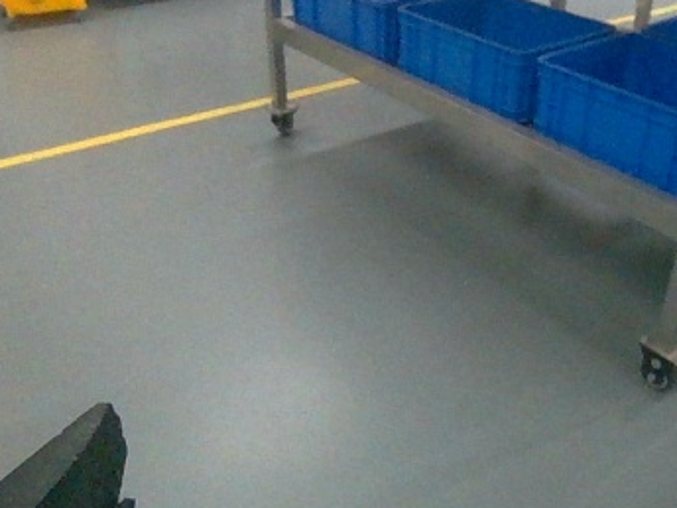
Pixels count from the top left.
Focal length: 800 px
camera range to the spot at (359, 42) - 2.1 metres.
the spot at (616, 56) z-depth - 1.7 metres.
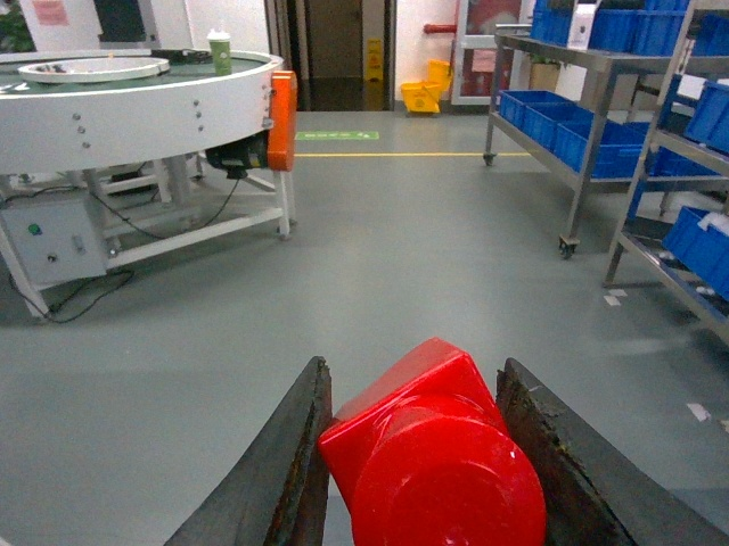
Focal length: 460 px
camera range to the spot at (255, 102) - 1.9 metres.
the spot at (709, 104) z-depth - 1.5 metres.
